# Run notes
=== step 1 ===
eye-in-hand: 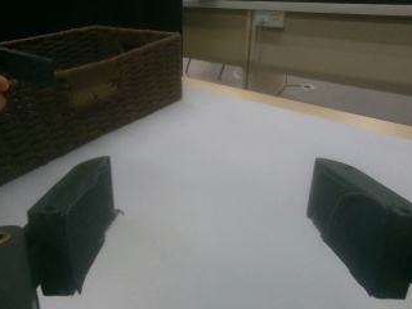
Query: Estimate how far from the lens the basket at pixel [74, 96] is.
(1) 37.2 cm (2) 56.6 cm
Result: (1) 37.2 cm
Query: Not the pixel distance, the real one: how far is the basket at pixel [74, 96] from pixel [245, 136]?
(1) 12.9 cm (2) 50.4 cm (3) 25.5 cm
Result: (3) 25.5 cm
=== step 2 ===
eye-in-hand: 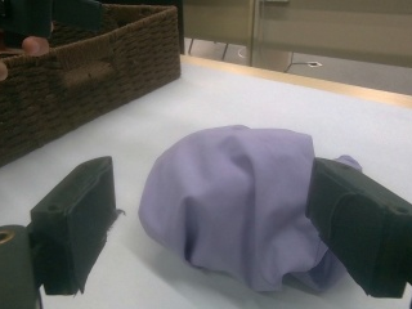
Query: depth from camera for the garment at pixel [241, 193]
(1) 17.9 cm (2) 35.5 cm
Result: (1) 17.9 cm
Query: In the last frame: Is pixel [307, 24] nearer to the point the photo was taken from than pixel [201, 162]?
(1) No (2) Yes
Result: (1) No
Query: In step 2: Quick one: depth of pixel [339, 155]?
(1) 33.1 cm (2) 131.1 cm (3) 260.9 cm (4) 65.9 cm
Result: (1) 33.1 cm
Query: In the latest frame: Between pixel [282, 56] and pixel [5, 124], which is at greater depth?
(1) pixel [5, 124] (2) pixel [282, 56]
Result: (2) pixel [282, 56]
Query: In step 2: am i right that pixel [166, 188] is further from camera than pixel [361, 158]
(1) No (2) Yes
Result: (1) No
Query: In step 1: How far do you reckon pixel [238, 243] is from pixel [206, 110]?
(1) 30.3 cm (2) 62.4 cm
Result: (1) 30.3 cm
